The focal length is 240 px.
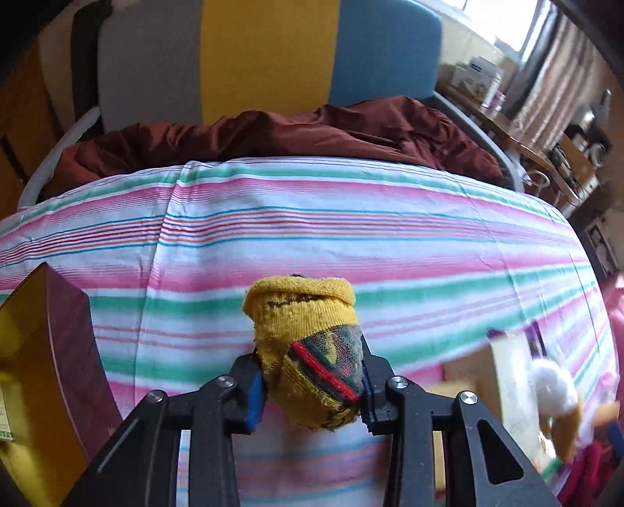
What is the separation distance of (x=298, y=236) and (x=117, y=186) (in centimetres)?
22.3

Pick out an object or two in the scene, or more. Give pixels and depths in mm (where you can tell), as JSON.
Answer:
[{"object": "maroon cloth", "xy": [273, 133], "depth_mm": 226}, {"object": "gold box", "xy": [74, 343]}, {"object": "striped bedcover", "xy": [351, 242], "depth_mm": 191}, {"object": "rolled yellow sock", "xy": [308, 343], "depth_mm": 83}]

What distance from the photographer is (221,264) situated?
0.548ft

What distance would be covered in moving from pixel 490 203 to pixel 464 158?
23.7cm

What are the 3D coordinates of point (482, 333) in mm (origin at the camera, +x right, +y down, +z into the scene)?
(153, 55, 168)

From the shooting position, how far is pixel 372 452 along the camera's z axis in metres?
0.115

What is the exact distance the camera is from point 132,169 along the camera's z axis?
25.3cm

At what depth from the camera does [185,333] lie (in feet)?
0.464

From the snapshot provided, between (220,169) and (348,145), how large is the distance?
0.494ft

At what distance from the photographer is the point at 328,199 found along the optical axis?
0.212 metres

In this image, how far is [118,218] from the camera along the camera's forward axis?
17.3 cm

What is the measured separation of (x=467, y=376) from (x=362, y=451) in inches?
3.18

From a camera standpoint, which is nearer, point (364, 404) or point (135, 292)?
point (364, 404)

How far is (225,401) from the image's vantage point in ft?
0.230

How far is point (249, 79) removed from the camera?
49.8 centimetres

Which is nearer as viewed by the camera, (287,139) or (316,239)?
(316,239)

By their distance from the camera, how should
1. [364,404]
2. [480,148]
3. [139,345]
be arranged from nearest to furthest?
[364,404] → [139,345] → [480,148]

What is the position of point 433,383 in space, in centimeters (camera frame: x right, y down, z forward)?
(8.8, 8.0, 14.3)
